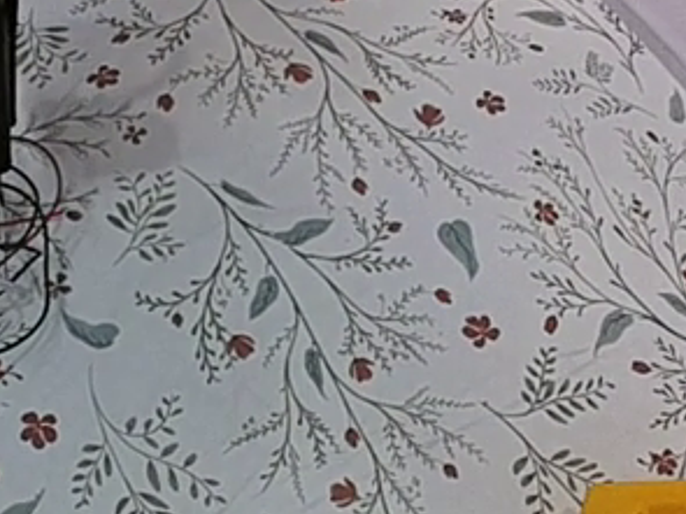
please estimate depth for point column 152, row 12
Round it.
Approx. 0.44 m
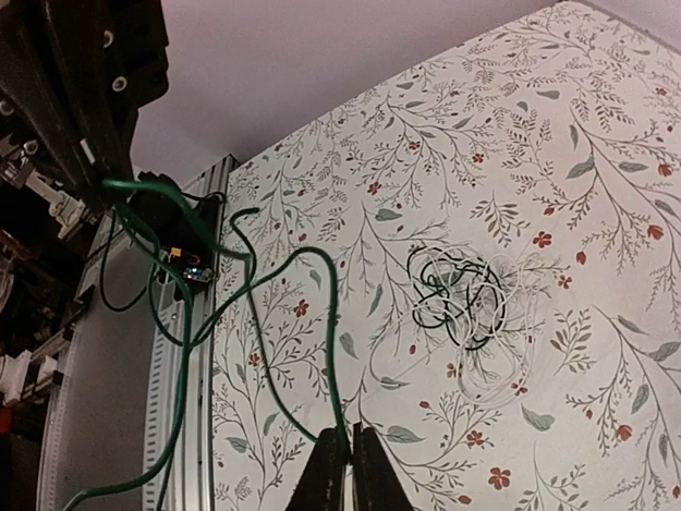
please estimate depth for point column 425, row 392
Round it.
Approx. 0.28 m
